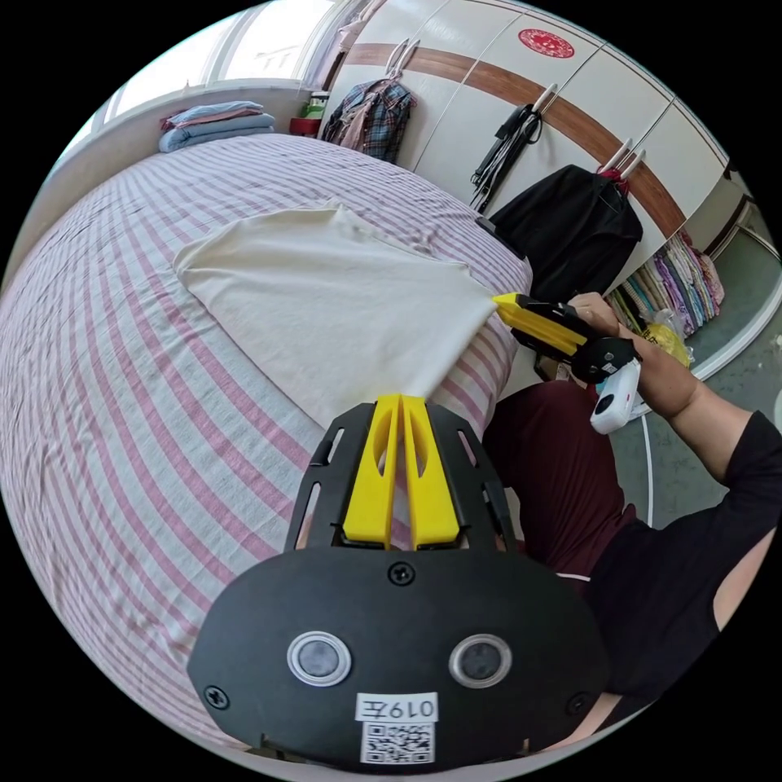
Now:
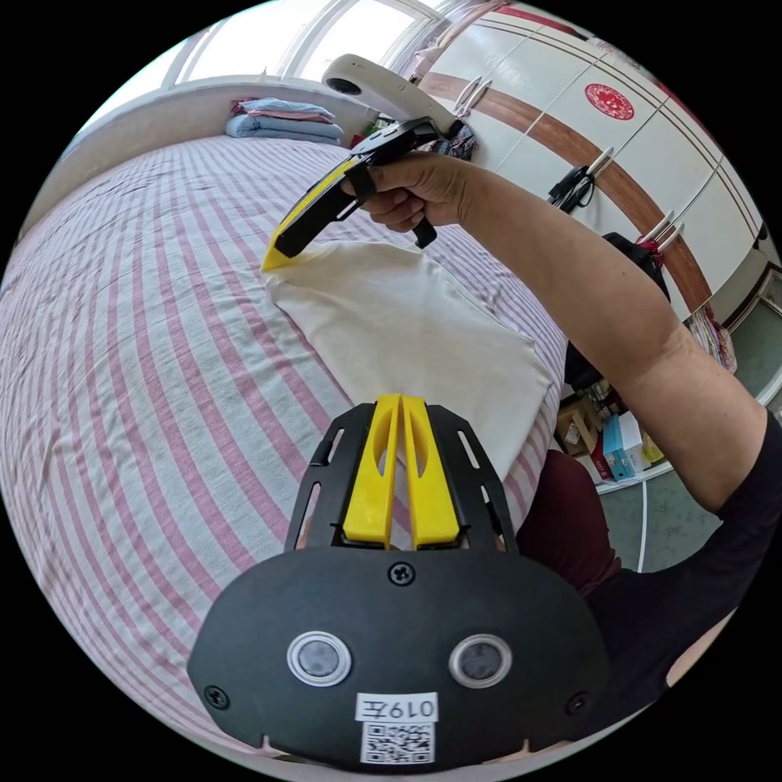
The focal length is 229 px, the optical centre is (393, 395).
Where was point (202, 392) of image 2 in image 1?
[133, 376]
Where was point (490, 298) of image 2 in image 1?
[424, 239]
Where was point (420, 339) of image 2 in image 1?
[320, 284]
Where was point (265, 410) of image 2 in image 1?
[176, 377]
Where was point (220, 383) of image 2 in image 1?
[145, 365]
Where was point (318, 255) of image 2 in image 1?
[219, 237]
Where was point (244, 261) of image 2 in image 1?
[166, 263]
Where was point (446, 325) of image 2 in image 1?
[353, 267]
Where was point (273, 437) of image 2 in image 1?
[182, 399]
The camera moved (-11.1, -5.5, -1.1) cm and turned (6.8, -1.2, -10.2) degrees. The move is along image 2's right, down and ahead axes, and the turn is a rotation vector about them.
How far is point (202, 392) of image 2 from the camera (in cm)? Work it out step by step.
In image 1: (133, 376)
Lens distortion: too large to triangulate
Depth: about 18.8 cm
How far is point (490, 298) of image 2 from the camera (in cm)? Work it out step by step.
In image 1: (424, 239)
Lens distortion: too large to triangulate
Depth: about 56.4 cm
